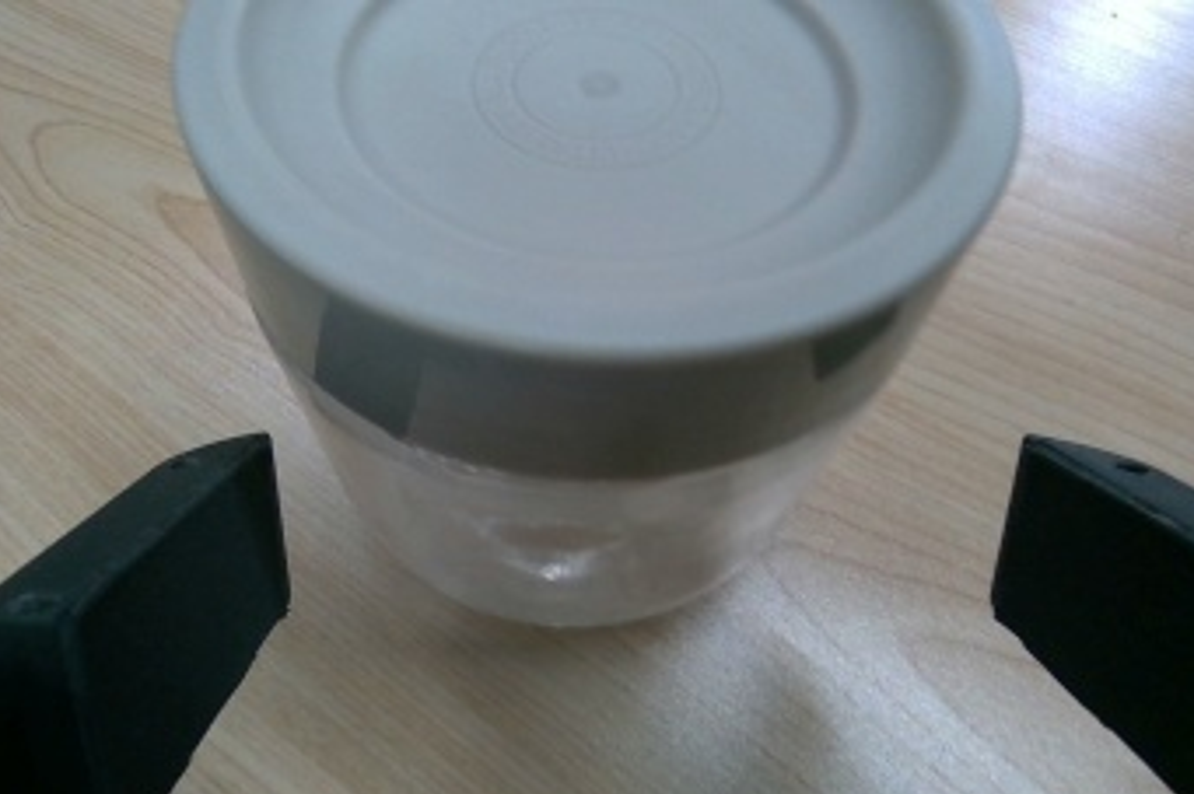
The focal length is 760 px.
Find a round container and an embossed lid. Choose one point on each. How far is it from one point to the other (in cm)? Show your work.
Round container: pixel (604, 218), depth ≈ 6.9 cm
Embossed lid: pixel (649, 180), depth ≈ 7.1 cm
Gap across the image ≈ 0.6 cm
Depth gap = 7.1 - 6.9 = 0.2 cm
Total distance = √(gap across the image² + depth gap²) = √(0.6² + 0.2²) = 0.6 cm
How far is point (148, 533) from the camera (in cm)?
6.7
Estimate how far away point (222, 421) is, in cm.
15.0
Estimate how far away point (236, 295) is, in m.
0.165
